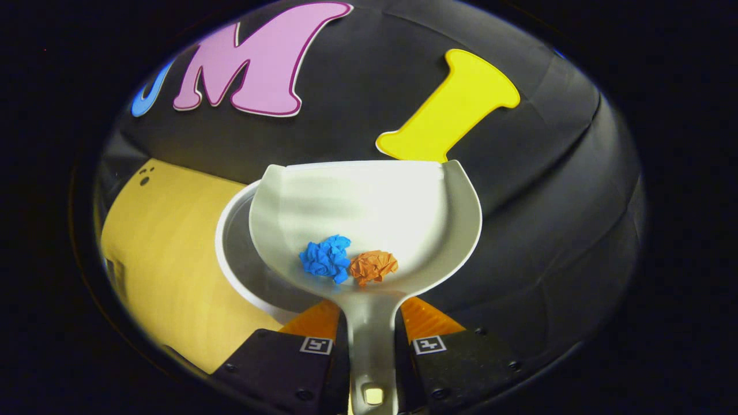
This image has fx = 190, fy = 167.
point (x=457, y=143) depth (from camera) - 26.6 cm
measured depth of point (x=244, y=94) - 18.4 cm
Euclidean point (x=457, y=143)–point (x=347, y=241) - 25.5 cm
